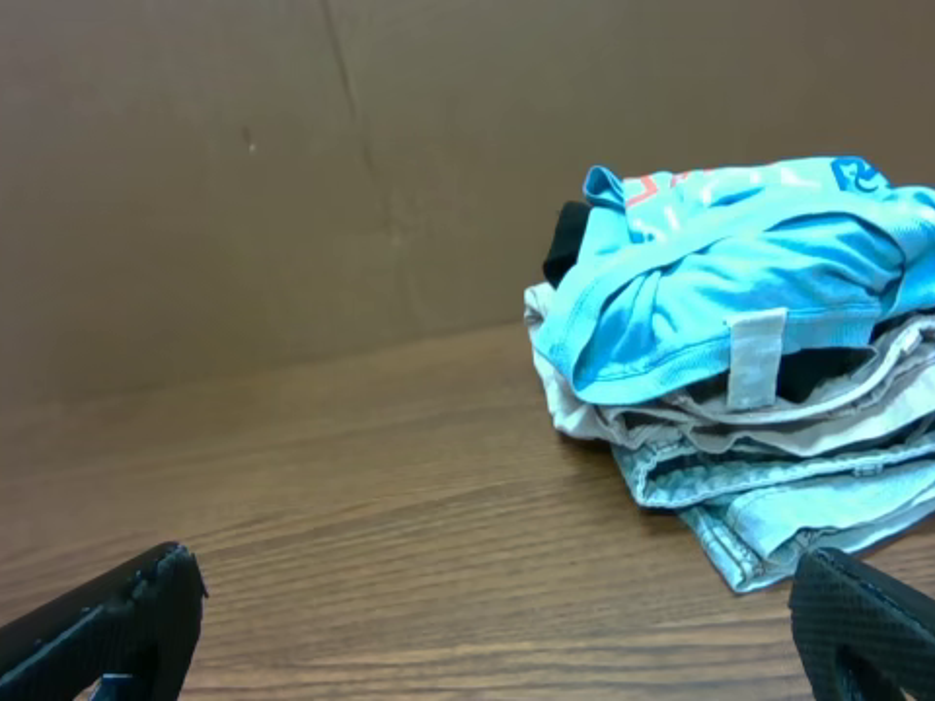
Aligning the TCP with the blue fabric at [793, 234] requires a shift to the right.
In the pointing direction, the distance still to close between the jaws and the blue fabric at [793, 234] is 9.1 inches.
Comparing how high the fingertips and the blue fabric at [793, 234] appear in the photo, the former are lower.
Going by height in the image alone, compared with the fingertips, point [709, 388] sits higher.
